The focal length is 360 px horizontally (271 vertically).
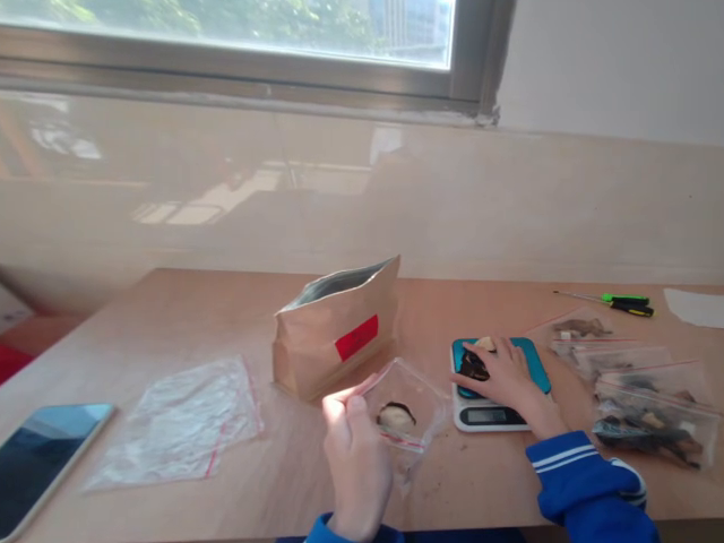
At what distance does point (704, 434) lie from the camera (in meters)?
0.330

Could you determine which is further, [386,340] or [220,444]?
[386,340]

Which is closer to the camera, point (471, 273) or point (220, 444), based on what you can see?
point (220, 444)

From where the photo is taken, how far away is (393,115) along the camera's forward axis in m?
0.534

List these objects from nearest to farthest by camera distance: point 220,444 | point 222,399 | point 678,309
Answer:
point 220,444 < point 222,399 < point 678,309

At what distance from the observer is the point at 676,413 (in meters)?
0.360

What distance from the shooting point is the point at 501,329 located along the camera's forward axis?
56.1cm

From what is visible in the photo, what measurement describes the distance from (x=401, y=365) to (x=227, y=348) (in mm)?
323

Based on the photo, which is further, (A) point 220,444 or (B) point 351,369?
(B) point 351,369

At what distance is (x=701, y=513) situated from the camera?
287 millimetres

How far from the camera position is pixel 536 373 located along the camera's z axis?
1.443 ft

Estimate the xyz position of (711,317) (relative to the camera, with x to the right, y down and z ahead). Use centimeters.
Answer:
(65.4, 11.5, 53.0)

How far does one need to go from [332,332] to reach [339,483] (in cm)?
18.7

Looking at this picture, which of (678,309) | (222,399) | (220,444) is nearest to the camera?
(220,444)

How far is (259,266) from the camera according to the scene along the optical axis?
0.783 m

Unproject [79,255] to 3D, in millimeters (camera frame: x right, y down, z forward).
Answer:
(-522, -37, 899)

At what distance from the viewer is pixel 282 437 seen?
17.99 inches

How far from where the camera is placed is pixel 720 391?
15.81 inches

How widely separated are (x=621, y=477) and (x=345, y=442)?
256 millimetres

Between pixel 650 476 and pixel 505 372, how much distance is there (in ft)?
0.748

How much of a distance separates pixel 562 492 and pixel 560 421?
0.278 feet

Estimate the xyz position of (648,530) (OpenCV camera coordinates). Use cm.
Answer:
(21.7, 27.2, 22.0)

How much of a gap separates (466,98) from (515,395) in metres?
0.539
